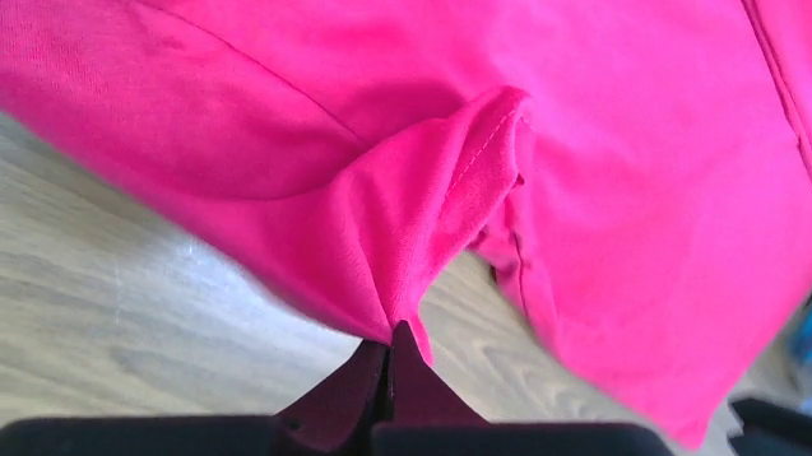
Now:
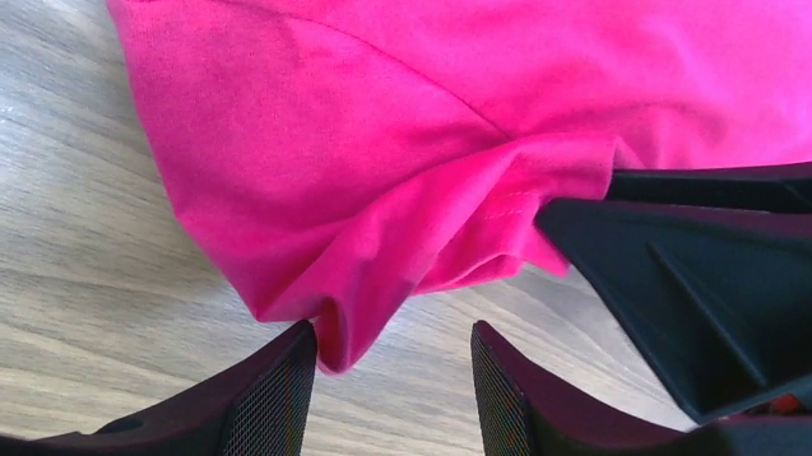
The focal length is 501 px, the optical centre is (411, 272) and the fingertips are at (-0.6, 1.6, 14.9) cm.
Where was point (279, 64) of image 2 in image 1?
[129, 48]
